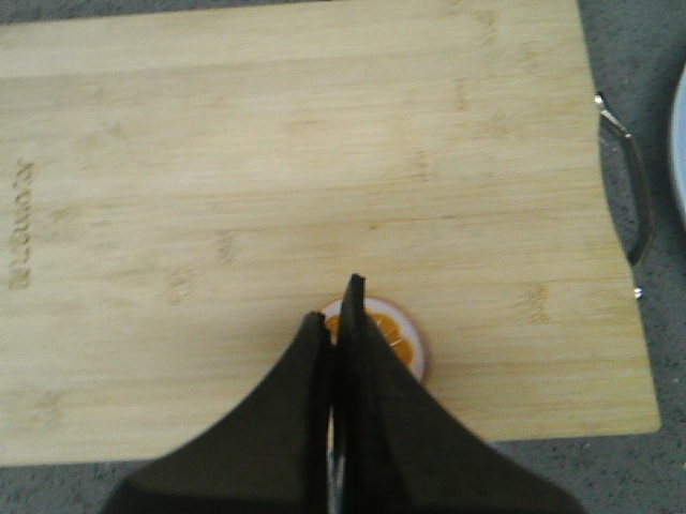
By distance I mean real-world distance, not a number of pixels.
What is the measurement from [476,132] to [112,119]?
19.4cm

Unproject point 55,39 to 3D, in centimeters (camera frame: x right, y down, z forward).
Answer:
(-16.0, -10.8, 29.4)

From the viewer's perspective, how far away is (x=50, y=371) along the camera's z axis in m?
0.26

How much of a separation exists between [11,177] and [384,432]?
0.28 m

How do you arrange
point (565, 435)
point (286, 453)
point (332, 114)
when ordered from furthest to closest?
1. point (332, 114)
2. point (565, 435)
3. point (286, 453)

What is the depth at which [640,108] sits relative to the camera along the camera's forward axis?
0.29 metres

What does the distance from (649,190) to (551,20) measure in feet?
0.34

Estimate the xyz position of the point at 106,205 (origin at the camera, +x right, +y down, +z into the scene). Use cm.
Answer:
(-12.3, -1.5, 27.3)

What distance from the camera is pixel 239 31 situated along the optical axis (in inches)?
11.52

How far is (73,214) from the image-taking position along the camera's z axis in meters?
0.27

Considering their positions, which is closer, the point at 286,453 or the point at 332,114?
the point at 286,453

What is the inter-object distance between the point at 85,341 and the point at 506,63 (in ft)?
0.85

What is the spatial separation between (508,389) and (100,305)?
20.2 centimetres

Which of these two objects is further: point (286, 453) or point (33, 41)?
point (33, 41)

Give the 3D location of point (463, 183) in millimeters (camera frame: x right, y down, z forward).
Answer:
(62, -26, 270)

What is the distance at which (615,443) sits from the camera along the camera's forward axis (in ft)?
0.84

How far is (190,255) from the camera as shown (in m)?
0.27

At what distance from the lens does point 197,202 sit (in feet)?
0.89

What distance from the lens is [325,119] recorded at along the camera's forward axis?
280mm

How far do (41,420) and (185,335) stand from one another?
0.08m

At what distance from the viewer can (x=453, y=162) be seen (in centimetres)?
27.3

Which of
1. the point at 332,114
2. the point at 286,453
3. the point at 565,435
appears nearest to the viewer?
the point at 286,453
